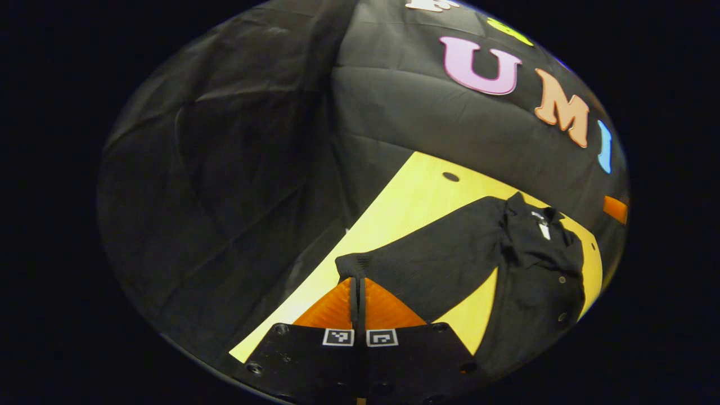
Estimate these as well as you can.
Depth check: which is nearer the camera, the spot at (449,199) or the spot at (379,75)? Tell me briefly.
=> The spot at (449,199) is nearer the lens.
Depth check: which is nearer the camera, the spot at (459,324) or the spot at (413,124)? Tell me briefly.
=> The spot at (459,324) is nearer the lens.
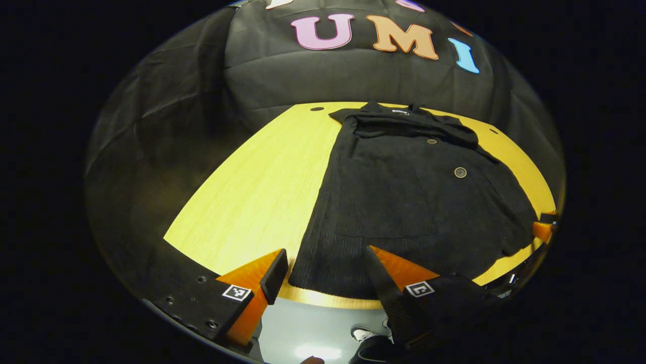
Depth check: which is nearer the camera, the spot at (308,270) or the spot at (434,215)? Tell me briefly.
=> The spot at (308,270) is nearer the lens.
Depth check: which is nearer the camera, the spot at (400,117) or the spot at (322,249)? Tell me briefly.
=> The spot at (322,249) is nearer the lens.
